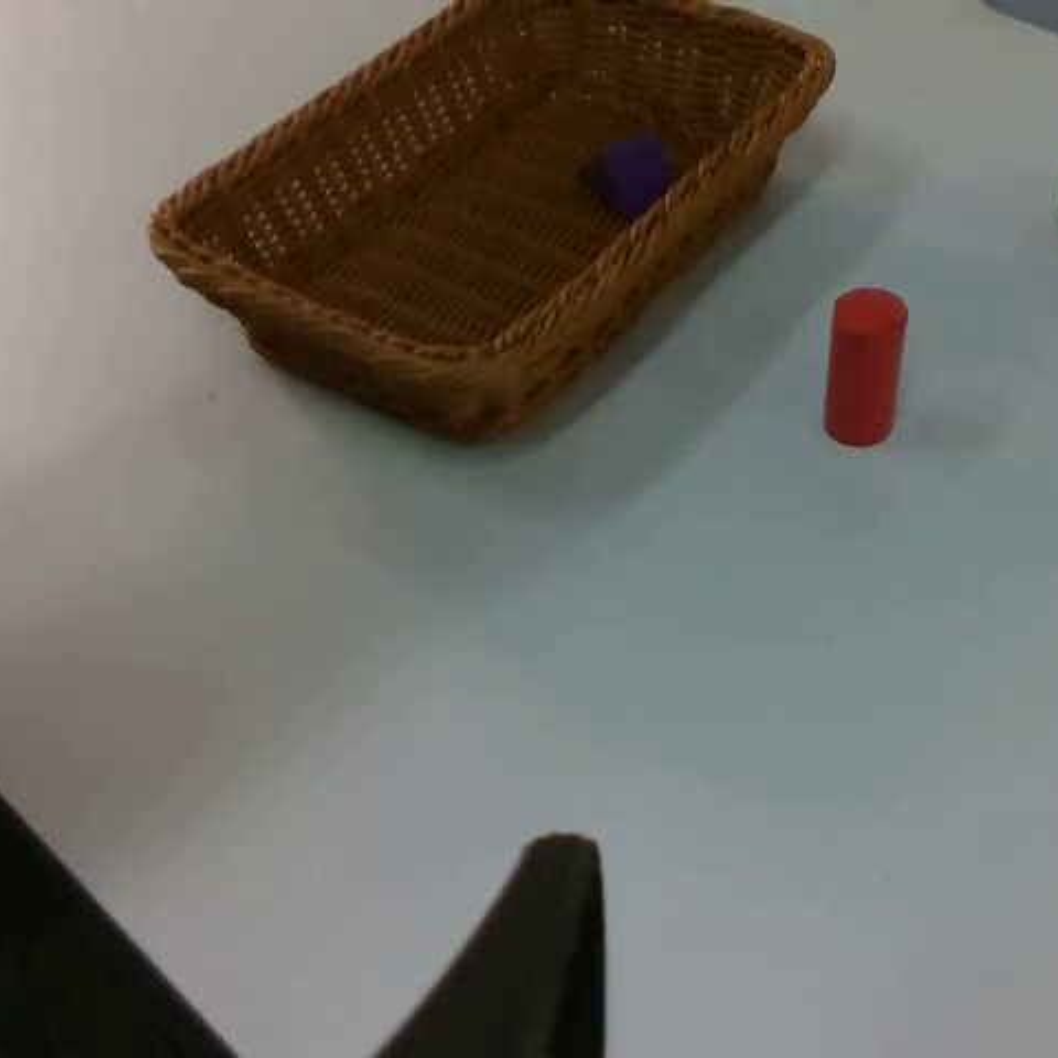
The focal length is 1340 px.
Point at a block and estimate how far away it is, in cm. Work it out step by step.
Position in the image: (633, 173)
Endpoints: (602, 201), (665, 146)
Span in pixels = √((665 − 602)² + (201 − 146)²) = 84 px
Actual span ≈ 4.0 cm
Depth = focal length × actual span ÷ span in pixels = 1340 × 4.0 ÷ 84 = 63.8 cm
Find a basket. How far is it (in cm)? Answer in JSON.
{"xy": [472, 364], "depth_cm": 49.9}
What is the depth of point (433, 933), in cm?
42.3
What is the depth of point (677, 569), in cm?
51.9
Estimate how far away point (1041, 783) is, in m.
0.452
